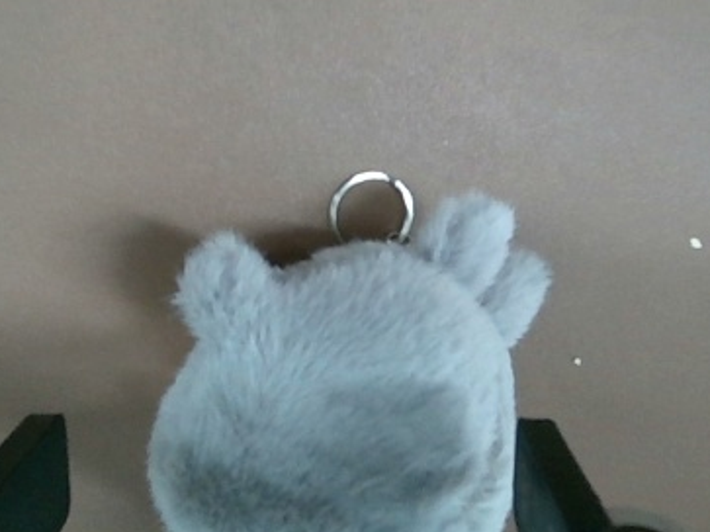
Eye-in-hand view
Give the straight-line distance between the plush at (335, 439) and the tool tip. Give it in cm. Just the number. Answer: 1.9
